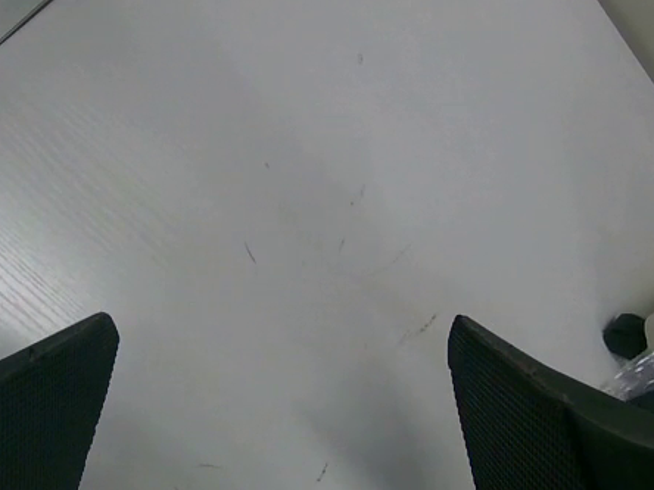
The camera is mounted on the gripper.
Comparing pixel (x=13, y=272) with pixel (x=310, y=246), the object at greater depth is pixel (x=310, y=246).
Along the camera's viewing axis, pixel (x=651, y=214) is 59.2 centimeters out.
The distance separating pixel (x=246, y=200) and pixel (x=310, y=246) is roughly 5.2 centimeters.
In camera coordinates, pixel (x=19, y=143) has a depth of 29.8 centimeters.
Along the camera's viewing axis, pixel (x=576, y=150) is 54.1 centimeters out.
